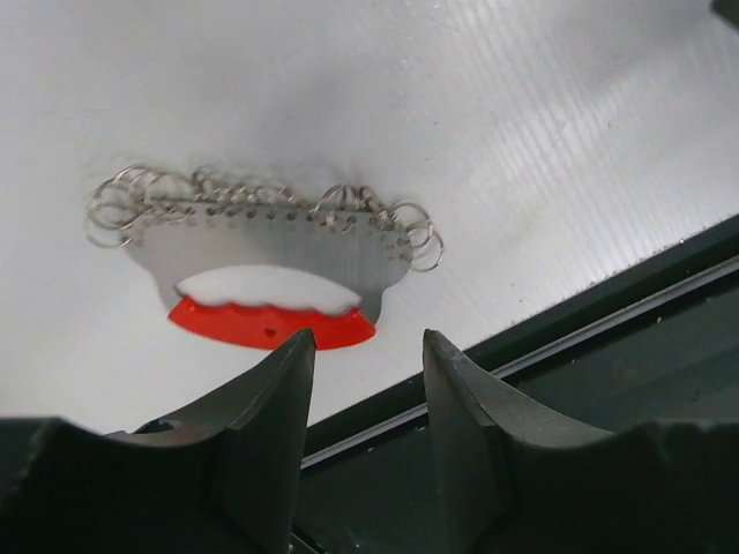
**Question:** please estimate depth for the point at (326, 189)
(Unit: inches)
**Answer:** It's roughly 8 in from the lens.

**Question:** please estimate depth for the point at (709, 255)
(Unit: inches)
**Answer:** It's roughly 9 in from the lens.

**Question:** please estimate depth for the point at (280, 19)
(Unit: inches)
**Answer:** It's roughly 7 in from the lens.

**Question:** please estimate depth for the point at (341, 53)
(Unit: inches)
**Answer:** It's roughly 7 in from the lens.

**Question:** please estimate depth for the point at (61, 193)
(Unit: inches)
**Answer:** It's roughly 9 in from the lens.

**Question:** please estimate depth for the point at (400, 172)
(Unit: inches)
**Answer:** It's roughly 8 in from the lens.

